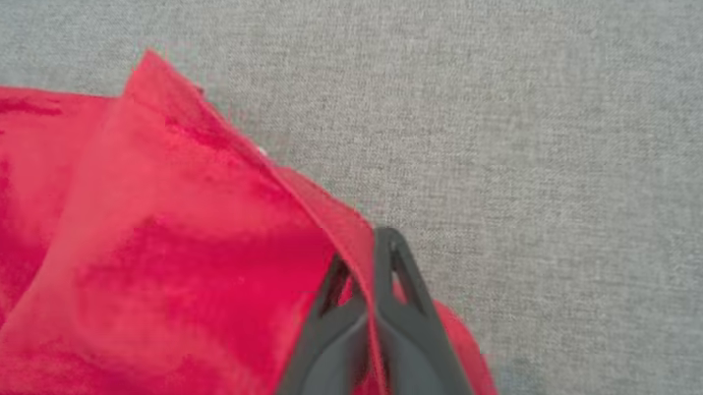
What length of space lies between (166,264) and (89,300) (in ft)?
0.073

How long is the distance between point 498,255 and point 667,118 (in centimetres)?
7.6

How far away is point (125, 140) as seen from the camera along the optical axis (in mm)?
151

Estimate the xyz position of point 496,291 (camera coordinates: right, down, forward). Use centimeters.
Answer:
(4.6, 3.0, 15.5)

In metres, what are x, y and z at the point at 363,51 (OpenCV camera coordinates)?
(0.005, -0.057, 0.190)

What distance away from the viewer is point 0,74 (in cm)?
21.6

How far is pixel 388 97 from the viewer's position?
182mm

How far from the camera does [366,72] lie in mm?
187

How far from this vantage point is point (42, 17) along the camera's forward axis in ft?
0.737

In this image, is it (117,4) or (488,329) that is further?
(117,4)

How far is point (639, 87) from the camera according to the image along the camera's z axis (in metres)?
0.170

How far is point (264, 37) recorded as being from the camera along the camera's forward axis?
200 mm

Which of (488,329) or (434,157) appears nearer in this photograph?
(488,329)

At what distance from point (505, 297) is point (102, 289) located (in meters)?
0.118

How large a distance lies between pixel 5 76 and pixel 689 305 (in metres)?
0.282

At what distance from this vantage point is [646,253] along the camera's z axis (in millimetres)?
152

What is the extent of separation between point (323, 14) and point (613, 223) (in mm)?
134

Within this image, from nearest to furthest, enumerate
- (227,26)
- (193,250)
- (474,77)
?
(193,250), (474,77), (227,26)

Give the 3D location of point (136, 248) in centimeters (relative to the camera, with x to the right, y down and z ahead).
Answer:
(-6.0, 1.4, 13.5)

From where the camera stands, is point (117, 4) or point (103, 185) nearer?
point (103, 185)

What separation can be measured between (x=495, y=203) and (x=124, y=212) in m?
0.116

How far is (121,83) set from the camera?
7.99 inches

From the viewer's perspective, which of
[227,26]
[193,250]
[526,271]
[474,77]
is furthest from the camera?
[227,26]
